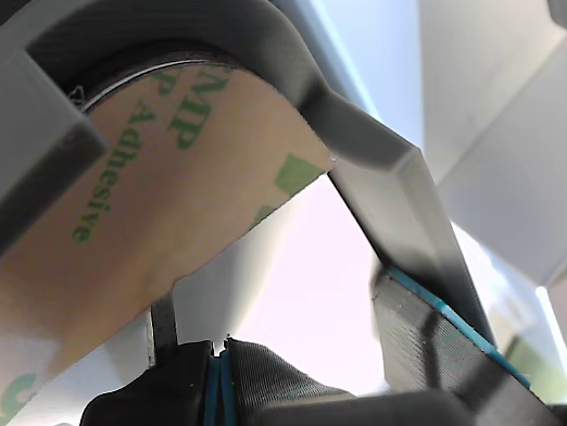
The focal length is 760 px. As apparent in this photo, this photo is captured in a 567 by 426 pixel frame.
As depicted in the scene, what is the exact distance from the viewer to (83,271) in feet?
0.35

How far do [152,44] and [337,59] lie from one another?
0.570 feet

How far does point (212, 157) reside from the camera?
0.11 m

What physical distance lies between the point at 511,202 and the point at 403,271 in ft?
0.63

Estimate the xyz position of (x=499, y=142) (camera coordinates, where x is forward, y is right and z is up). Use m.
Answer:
(0.342, 0.102, 0.033)

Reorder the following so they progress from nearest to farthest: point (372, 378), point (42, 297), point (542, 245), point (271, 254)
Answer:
1. point (42, 297)
2. point (271, 254)
3. point (372, 378)
4. point (542, 245)

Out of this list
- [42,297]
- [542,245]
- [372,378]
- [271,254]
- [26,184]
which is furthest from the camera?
[542,245]

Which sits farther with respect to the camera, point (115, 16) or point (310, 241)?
point (310, 241)

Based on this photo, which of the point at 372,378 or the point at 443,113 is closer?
the point at 372,378

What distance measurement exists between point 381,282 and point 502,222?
18.8 cm

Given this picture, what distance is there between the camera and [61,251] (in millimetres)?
102

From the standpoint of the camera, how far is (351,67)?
272mm

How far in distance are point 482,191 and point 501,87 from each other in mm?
51

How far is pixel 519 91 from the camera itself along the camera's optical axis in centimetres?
34.7

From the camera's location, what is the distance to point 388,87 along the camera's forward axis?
0.29 m

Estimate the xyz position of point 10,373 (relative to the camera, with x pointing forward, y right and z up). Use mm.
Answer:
(107, -43, -25)

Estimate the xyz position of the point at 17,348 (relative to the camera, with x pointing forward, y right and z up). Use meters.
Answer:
(0.106, -0.040, -0.020)

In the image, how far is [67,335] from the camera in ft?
0.37

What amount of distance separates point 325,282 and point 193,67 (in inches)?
2.43

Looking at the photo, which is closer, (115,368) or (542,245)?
(115,368)

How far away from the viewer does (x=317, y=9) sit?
24.8 cm

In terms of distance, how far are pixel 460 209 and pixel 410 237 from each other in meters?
0.21

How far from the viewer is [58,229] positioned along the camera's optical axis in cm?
9.9
